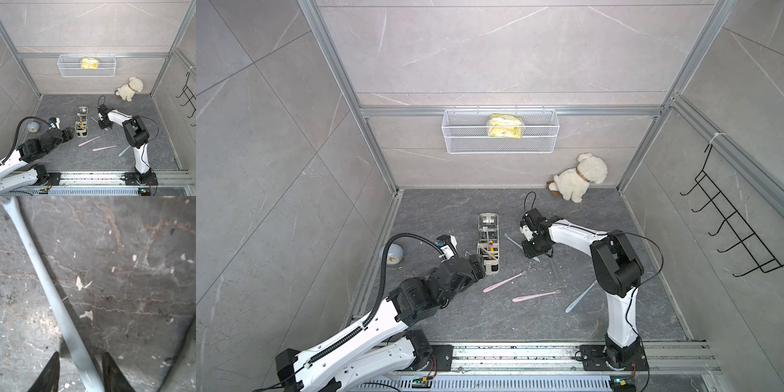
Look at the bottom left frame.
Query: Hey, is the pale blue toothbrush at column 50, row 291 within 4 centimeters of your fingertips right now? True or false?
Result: false
